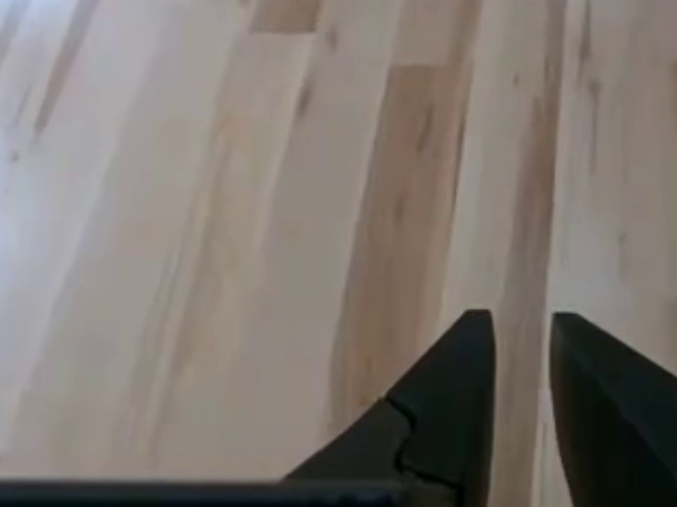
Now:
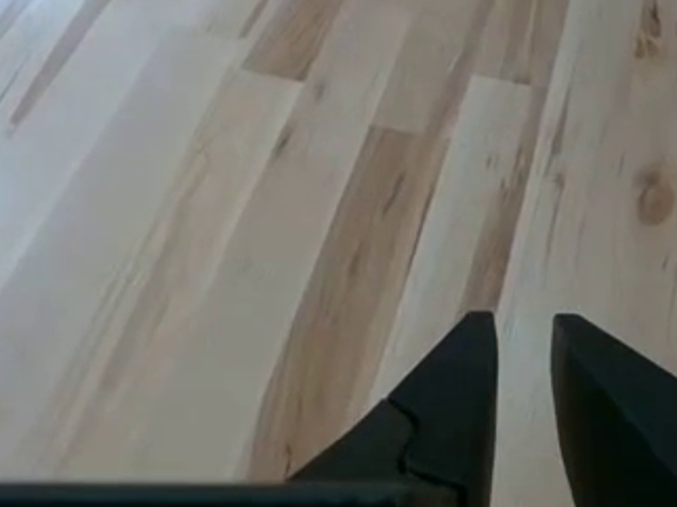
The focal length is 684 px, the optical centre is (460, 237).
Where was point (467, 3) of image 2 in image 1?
out of view
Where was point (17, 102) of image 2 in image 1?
[37, 107]
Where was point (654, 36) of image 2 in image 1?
out of view
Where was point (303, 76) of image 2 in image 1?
[313, 28]
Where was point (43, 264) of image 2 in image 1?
[94, 262]
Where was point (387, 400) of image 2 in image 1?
on the gripper
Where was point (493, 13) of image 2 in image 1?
out of view
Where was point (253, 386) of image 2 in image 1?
[319, 346]
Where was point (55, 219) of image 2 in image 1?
[97, 217]
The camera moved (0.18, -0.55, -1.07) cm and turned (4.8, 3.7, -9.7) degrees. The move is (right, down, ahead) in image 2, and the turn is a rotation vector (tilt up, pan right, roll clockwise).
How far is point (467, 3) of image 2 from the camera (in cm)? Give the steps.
Match in image 1: out of view, so can't triangulate
Estimated depth ~ 41.8 cm
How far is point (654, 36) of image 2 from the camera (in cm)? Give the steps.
Match in image 1: out of view, so can't triangulate
Estimated depth ~ 41.0 cm
